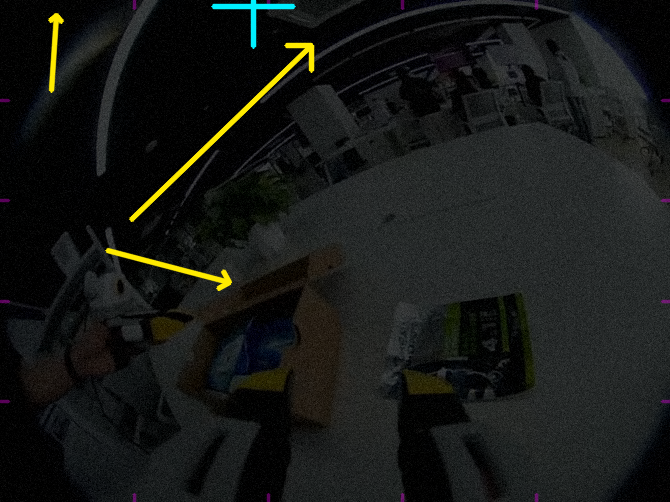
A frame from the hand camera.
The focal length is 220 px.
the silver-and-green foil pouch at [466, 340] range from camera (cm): 19.3
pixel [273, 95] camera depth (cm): 329.5
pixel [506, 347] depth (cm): 16.0
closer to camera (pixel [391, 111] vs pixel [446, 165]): pixel [446, 165]
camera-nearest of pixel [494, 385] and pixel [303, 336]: pixel [494, 385]
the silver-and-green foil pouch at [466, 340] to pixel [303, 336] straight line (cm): 17.2
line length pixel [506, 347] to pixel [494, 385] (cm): 3.9
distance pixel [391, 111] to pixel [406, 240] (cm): 612.1
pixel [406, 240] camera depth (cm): 39.1
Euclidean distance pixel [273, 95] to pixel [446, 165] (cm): 460.3
